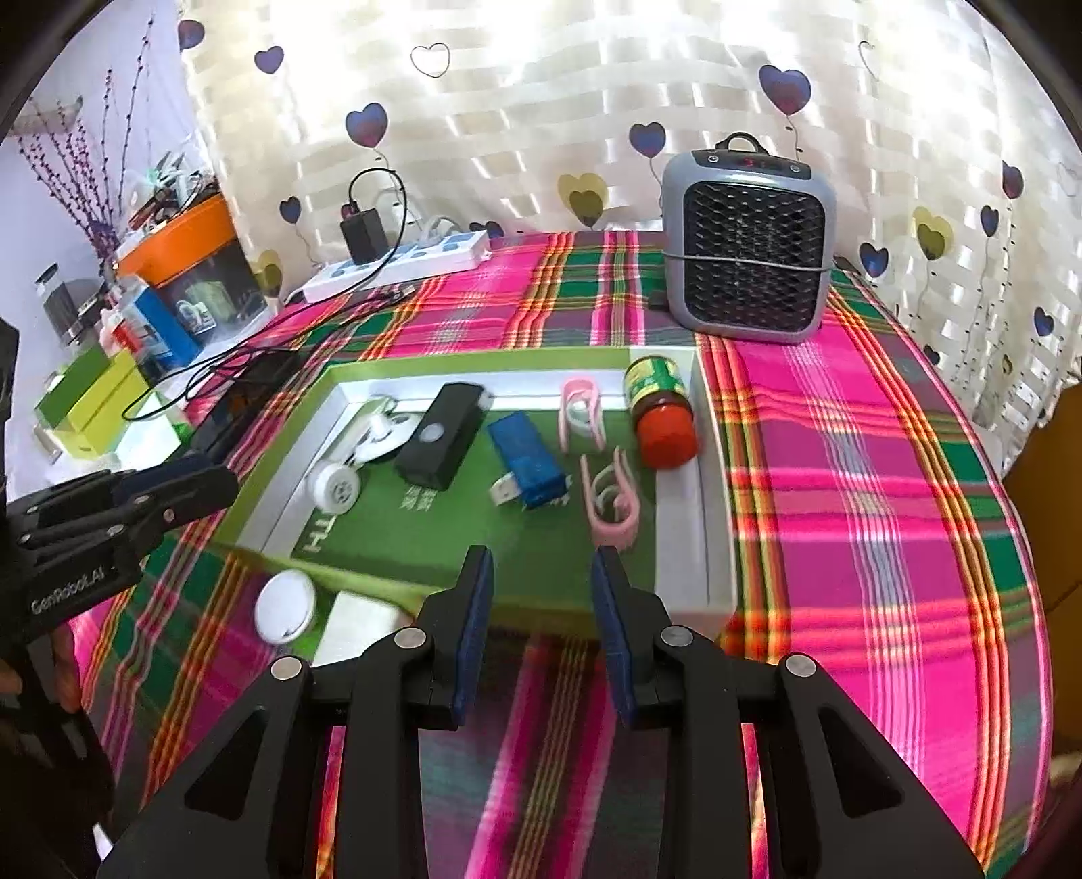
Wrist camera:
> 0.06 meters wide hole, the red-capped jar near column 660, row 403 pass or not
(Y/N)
Y
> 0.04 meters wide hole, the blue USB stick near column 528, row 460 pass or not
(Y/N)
Y
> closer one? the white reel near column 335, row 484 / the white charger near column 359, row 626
the white charger
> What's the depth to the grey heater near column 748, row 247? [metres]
0.210 meters
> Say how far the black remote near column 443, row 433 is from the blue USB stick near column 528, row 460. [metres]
0.048 meters
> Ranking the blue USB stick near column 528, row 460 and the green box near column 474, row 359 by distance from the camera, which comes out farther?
the green box
